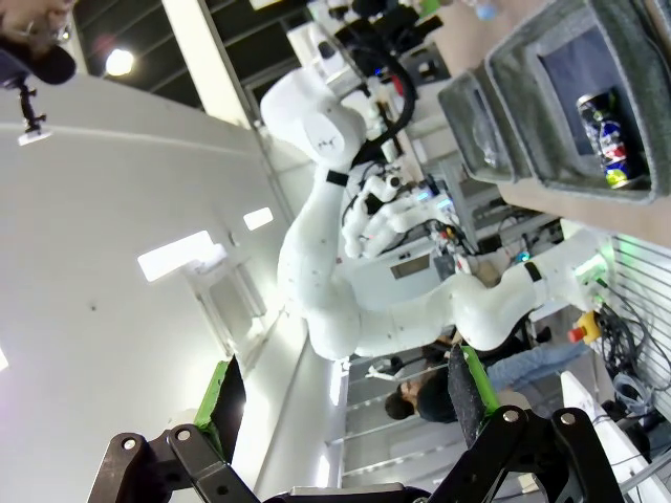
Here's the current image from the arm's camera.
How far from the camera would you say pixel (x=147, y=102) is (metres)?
Seen from the camera, pixel (x=147, y=102) lies at a depth of 3.351 m.
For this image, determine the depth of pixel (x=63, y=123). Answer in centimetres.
The distance from the camera to pixel (x=63, y=123) is 202.1 cm.
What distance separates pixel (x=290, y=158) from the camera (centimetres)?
Relative to the camera, pixel (x=290, y=158) sits at a depth of 600.9 cm.
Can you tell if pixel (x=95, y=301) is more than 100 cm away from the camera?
Yes.
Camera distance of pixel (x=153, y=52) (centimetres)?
The range from the camera to pixel (x=153, y=52) is 443.3 cm.
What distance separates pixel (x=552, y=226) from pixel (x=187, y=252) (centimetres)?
Pixel (x=552, y=226) and pixel (x=187, y=252) sit about 276.9 cm from each other.
